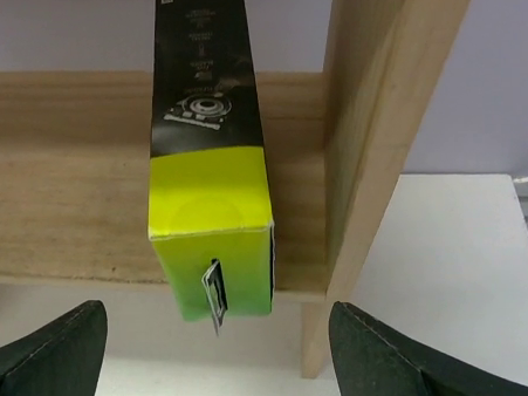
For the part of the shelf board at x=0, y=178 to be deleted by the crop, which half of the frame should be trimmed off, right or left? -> left
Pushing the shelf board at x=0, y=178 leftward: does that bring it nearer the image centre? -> no
